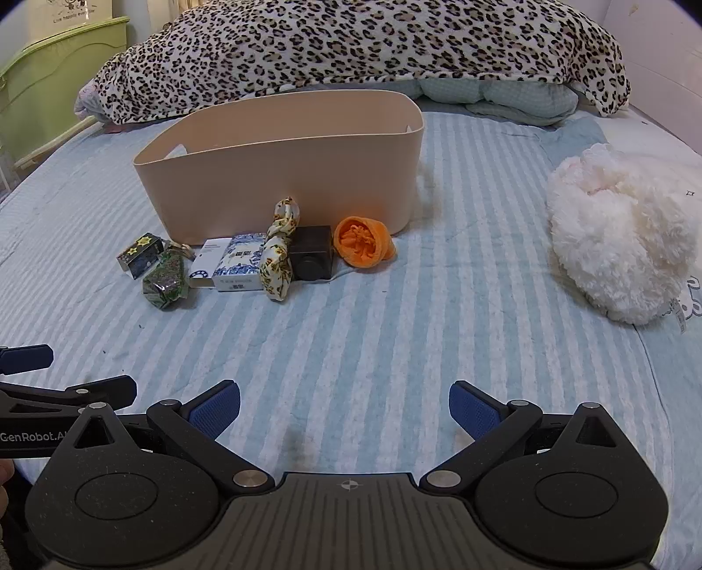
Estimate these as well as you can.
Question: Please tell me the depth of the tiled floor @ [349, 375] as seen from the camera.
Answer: I don't see any tiled floor in this image.

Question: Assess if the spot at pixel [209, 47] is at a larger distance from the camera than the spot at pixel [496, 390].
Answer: Yes

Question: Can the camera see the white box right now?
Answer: Yes

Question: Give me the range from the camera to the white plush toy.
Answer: That's 20.6cm.

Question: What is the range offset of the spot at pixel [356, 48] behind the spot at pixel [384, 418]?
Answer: The spot at pixel [356, 48] is 31.1cm farther back.

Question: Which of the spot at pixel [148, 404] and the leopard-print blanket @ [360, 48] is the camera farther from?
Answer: The farther one is the leopard-print blanket @ [360, 48].

